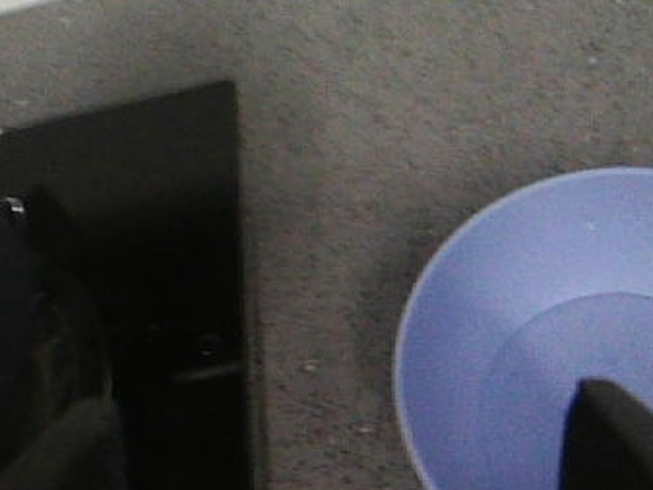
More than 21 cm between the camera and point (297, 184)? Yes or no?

Yes.

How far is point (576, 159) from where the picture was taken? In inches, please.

17 in.

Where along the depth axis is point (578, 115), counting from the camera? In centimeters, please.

43 cm.

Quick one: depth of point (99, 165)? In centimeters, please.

49 cm.

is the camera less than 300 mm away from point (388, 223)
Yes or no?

No.

